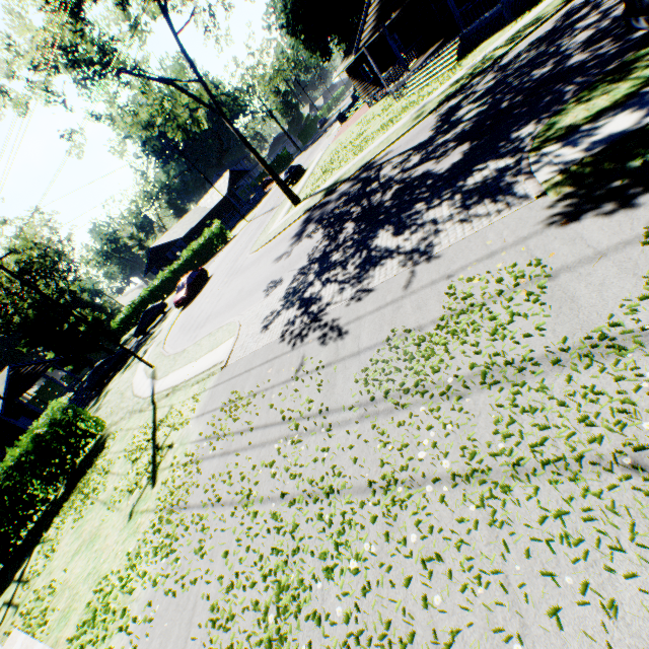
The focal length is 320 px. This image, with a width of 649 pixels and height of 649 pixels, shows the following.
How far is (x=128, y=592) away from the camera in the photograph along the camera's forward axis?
6309 millimetres

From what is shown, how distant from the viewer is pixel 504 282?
5.14 metres

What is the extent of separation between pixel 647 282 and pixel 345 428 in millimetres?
4300

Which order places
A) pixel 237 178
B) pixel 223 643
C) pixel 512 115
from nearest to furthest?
pixel 223 643 → pixel 512 115 → pixel 237 178

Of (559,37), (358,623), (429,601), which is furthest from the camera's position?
(559,37)

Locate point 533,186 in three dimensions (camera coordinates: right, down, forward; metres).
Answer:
(3.96, -2.62, 6.14)

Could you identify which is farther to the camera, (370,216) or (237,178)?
(237,178)

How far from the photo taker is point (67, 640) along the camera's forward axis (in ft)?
21.8

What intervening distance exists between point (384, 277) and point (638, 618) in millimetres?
6501

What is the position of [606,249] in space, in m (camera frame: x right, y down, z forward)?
(3.74, -0.99, 4.30)

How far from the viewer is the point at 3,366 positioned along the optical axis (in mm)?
70625

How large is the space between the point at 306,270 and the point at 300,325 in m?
3.61

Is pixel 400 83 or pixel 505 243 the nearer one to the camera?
pixel 505 243

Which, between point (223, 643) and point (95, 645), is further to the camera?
point (95, 645)

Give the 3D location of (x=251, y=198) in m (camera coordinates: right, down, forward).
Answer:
(-13.01, -22.65, 58.22)

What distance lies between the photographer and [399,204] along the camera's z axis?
10.4 meters

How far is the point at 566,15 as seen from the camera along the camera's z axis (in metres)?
11.8

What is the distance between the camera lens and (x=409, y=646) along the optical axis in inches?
117

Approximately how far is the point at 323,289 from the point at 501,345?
20.0 ft

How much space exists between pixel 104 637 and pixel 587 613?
7.80m

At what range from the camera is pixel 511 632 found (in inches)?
102

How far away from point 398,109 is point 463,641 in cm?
2720

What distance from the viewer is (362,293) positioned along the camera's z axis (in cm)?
811
